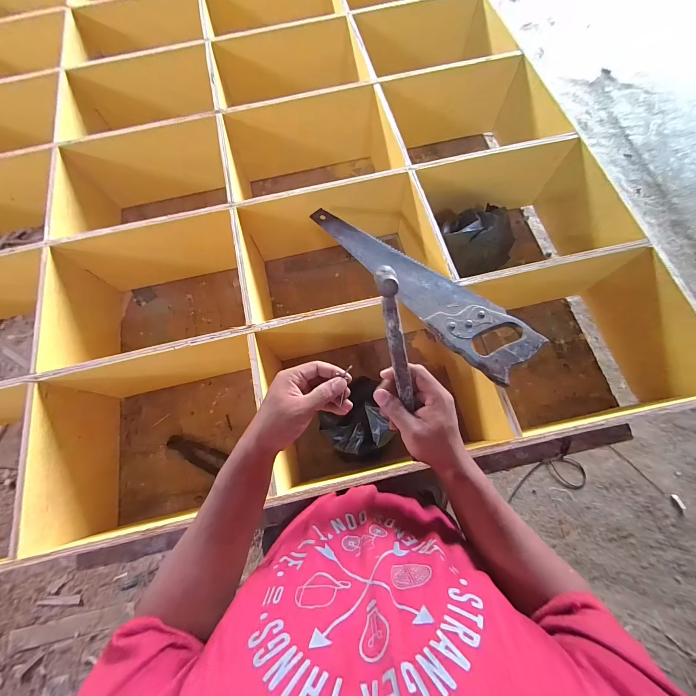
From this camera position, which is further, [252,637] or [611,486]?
[611,486]

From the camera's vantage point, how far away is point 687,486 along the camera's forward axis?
1387 mm

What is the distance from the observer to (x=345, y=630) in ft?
0.764

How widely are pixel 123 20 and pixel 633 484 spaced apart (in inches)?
109.86

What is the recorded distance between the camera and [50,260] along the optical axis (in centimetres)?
62.6

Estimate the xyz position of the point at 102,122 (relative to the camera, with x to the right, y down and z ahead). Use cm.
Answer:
(-80.7, -73.9, 98.4)

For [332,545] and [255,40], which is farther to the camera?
[255,40]

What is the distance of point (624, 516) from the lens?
1357mm

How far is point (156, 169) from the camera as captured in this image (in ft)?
3.126

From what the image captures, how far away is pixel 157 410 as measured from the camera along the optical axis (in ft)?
2.365

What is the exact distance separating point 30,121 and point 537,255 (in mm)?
1719

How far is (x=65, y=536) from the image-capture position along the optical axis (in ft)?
1.733

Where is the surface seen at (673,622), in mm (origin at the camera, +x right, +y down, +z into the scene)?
(1346, 1132, 1238)

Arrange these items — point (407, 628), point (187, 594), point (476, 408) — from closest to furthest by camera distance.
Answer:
point (407, 628) < point (187, 594) < point (476, 408)

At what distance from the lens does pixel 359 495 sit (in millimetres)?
431

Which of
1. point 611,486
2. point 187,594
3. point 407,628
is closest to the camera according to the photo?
point 407,628

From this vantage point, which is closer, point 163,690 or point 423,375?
point 163,690

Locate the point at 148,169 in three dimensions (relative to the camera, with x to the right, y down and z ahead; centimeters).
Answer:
(-62.2, -55.7, 93.3)

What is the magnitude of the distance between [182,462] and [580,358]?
976 mm

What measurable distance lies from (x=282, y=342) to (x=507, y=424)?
1.430 ft

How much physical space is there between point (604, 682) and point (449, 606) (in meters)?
0.105

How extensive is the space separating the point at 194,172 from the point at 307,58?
0.563 meters

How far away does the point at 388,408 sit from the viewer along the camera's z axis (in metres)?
0.381
